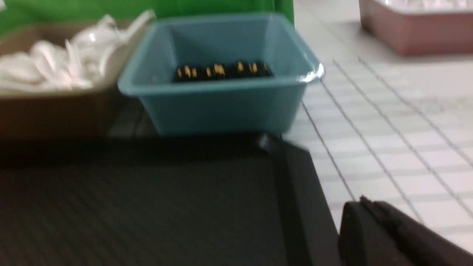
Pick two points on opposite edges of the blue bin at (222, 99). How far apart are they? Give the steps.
Real span: about 23.1 cm
Edge pixels: (121, 75), (324, 73)
Apparent span = sqrt((324 - 121)^2 + (75 - 73)^2) = 203 px
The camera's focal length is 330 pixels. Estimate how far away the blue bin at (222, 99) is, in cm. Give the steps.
Distance from the camera = focal length * real span / apparent span = 330 * 23.1 / 203 = 37.6 cm
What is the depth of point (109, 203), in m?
0.343
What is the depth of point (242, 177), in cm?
37.2
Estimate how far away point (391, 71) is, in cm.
61.0
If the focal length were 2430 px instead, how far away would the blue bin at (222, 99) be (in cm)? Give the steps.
Distance from the camera = focal length * real span / apparent span = 2430 * 23.1 / 203 = 276.5 cm
